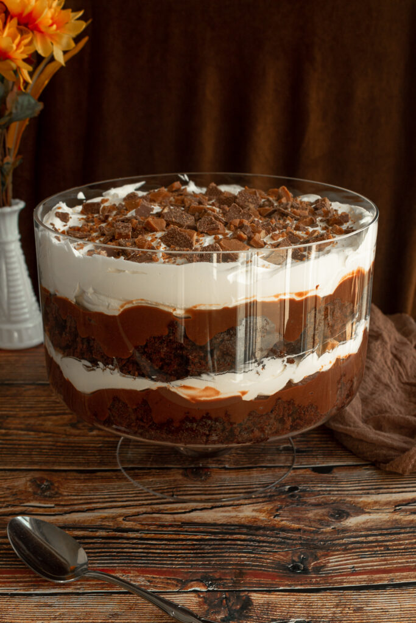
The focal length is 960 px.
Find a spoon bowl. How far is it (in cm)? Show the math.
Position in the image: (47, 549)
Opposite edges: (8, 523), (84, 574)
Size in the image = √((84 - 8)² + (574 - 523)²) = 92 px
Physical size ≈ 5.5 cm
Depth = focal length × physical size / size in the image = 960 × 5.5 / 92 = 57.4 cm
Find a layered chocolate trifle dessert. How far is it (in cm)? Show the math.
Position in the image: (205, 306)
Opposite edges: (43, 306), (367, 303)
Size in the image = √((367 - 43)² + (306 - 303)²) = 324 px
Physical size ≈ 19.4 cm
Depth = focal length × physical size / size in the image = 960 × 19.4 / 324 = 57.5 cm
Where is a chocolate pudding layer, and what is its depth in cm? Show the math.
Position in the image: (214, 409)
Opposite edges: (74, 411), (351, 398)
Size in the image = √((351 - 74)² + (411 - 398)²) = 277 px
Physical size ≈ 16.8 cm
Depth = focal length × physical size / size in the image = 960 × 16.8 / 277 = 58.2 cm
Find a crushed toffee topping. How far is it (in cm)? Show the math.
Position in the image: (206, 224)
Opposite edges: (53, 224), (350, 221)
Size in the image = √((350 - 53)² + (224 - 221)²) = 297 px
Physical size ≈ 19.4 cm
Depth = focal length × physical size / size in the image = 960 × 19.4 / 297 = 62.7 cm
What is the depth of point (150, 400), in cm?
57.5
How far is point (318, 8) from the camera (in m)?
0.807
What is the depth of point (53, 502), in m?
0.626
